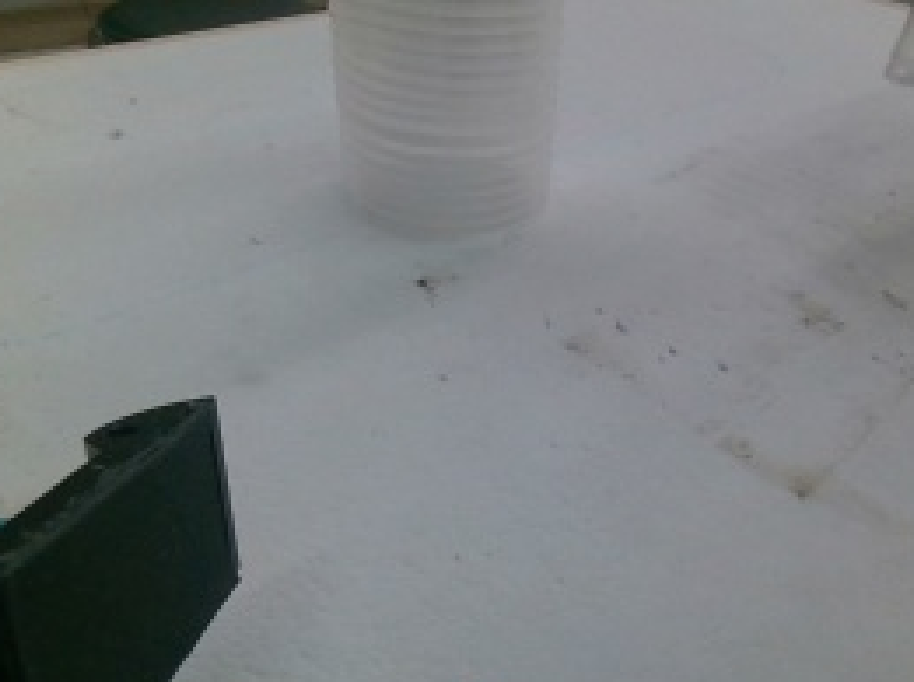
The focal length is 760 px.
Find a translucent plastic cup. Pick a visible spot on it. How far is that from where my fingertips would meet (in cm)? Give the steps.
Where the fingertips would meet: at (587, 470), depth ≈ 11.4 cm
Translucent plastic cup: at (446, 61), depth ≈ 20.7 cm
Ahead = object depth - fingertip depth = 20.7 - 11.4 = 9.3 cm
Right of the fingertips ≈ -3.0 cm
Down from the fingertips ≈ -10.6 cm
Distance = √(ahead² + right² + down²) = √(9.3² + (-3.0)² + (-10.6)²) = 14.4 cm
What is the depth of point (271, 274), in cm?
22.1
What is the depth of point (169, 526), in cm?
8.0
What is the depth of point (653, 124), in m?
0.34
